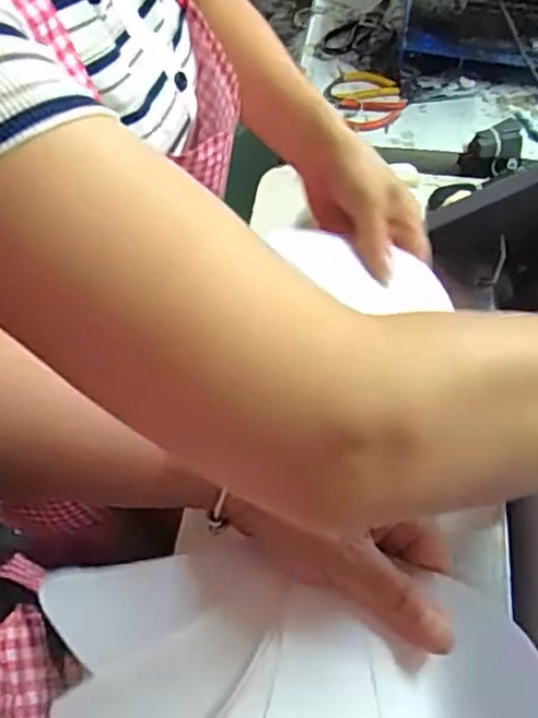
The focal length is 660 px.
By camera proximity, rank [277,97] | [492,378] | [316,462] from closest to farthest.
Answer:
1. [316,462]
2. [492,378]
3. [277,97]

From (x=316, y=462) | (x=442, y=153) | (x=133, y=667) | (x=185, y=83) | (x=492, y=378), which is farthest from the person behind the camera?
(x=442, y=153)

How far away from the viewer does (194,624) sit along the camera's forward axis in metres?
0.311

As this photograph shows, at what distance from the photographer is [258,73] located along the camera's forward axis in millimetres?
485

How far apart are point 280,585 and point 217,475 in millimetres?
127

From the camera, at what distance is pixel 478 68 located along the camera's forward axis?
871 mm

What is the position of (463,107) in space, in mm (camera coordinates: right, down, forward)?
(269, -348, 875)

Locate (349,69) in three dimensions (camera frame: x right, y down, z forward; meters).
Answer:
(0.116, -0.417, 0.913)

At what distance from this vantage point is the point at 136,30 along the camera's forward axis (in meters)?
0.382

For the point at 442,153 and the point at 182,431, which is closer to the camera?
the point at 182,431

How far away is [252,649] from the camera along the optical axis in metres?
0.303

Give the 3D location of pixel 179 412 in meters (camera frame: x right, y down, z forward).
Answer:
(-0.027, 0.016, 0.205)

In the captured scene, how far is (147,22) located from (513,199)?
0.276 metres

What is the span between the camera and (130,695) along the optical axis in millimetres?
295

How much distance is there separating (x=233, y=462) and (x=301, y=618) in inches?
5.33

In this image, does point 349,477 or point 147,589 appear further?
point 147,589

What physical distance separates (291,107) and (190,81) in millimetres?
84

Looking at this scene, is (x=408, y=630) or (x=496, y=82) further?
(x=496, y=82)

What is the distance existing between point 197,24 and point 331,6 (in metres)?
0.686

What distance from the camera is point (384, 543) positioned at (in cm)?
32.3

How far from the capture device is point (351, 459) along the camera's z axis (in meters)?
0.201

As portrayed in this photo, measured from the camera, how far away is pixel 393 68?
88.1cm

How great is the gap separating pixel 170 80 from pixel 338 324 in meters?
0.267
